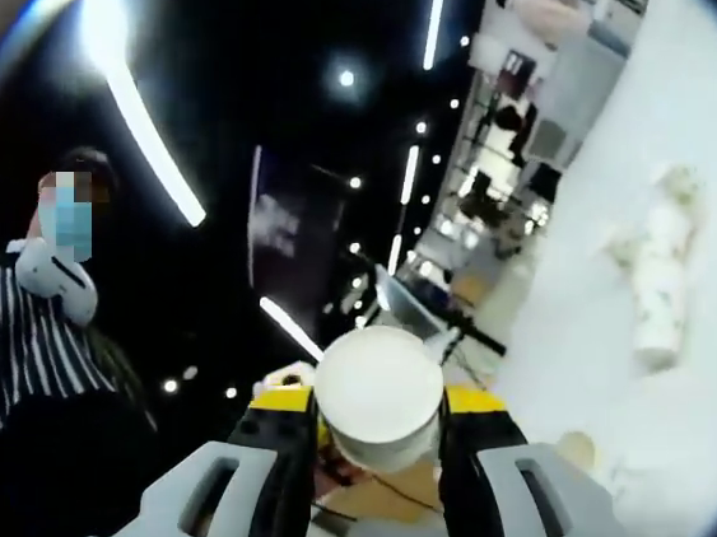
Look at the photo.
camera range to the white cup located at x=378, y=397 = 9 centimetres.
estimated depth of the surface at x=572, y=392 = 24 centimetres.
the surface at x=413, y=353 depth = 10 centimetres.
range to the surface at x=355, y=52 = 230 centimetres.
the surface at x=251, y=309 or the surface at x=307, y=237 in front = The surface at x=307, y=237.
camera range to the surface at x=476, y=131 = 456 centimetres.
